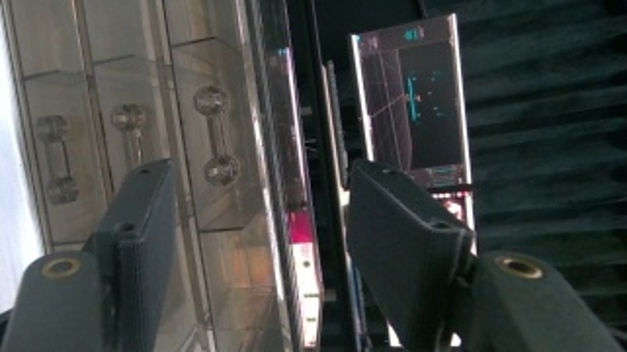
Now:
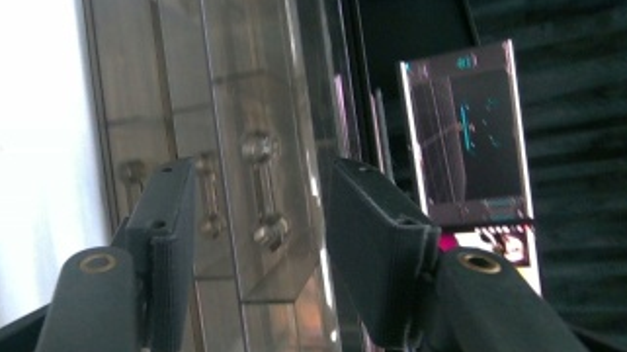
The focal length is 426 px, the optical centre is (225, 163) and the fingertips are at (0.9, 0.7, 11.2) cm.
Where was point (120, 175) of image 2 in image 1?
[38, 131]
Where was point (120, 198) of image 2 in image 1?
[40, 156]
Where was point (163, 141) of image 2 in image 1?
[84, 96]
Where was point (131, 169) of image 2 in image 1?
[51, 125]
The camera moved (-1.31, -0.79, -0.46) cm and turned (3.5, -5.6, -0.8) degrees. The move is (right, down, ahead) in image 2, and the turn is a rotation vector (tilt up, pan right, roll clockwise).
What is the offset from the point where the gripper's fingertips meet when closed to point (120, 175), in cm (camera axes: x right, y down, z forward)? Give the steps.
In image 1: (38, 131)
Lens distortion: small
Corrected for the turn = (38, 131) rotated by (-3.5, 5.6, 0.8) degrees = (86, 156)
Parallax in x = 86 - 120 = -34 px
Pixels from centre = 86 - 225 = -139 px
Depth = (focal length × move right - pixels from centre × move ahead) / parallax = (426 × (-1.31) - (-139) × (-0.46)) / (-34) = (-558.06 - 63.94) / (-34) = -622 / (-34) = 18.3 cm
Right of the camera = (x - centre x) × depth / focal length = (120 - 225) × 18.3 / 426 = -4.5 cm
Down from the camera = (y - centre y) × depth / focal length = (175 - 163) × 18.3 / 426 = 0.5 cm
Offset = (right, down, depth) - fingertips = (-4.5, 0.5, 18.3) - (0.9, 0.7, 11.2) = (-5.4, -0.2, 7.1) cm
Between the fingers? no
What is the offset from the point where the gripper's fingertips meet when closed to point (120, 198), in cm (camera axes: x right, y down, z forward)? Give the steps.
In image 1: (40, 156)
Lens distortion: small
Corrected for the turn = (40, 156) rotated by (-3.5, 5.6, 0.8) degrees = (87, 180)
Parallax in x = 87 - 120 = -33 px
Pixels from centre = 87 - 225 = -138 px
Depth = (focal length × move right - pixels from centre × move ahead) / parallax = (426 × (-1.31) - (-138) × (-0.46)) / (-33) = (-558.06 - 63.48) / (-33) = -621.54 / (-33) = 18.8 cm
Right of the camera = (x - centre x) × depth / focal length = (120 - 225) × 18.8 / 426 = -4.6 cm
Down from the camera = (y - centre y) × depth / focal length = (198 - 163) × 18.8 / 426 = 1.5 cm
Offset = (right, down, depth) - fingertips = (-4.6, 1.5, 18.8) - (0.9, 0.7, 11.2) = (-5.5, 0.8, 7.6) cm
Between the fingers? no
